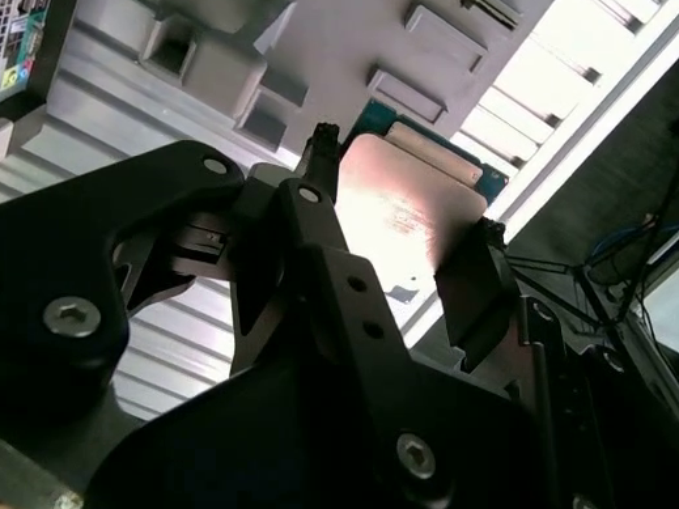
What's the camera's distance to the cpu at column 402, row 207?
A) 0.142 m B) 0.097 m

A)

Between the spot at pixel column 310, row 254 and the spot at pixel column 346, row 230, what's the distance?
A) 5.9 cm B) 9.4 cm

A)

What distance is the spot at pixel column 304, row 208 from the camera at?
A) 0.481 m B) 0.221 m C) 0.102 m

C)

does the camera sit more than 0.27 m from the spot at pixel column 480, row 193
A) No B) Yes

A)

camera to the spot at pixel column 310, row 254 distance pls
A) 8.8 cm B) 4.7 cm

A)

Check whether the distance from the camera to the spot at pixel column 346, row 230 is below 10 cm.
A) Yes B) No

B)

